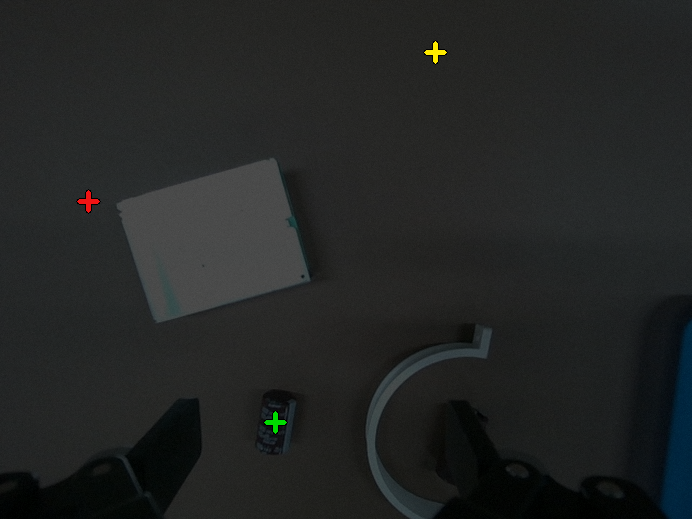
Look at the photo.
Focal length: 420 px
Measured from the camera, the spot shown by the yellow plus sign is 350mm away.
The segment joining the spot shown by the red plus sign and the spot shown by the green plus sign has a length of 250mm.
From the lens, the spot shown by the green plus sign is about 353mm away.
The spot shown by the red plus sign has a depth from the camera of 361mm.
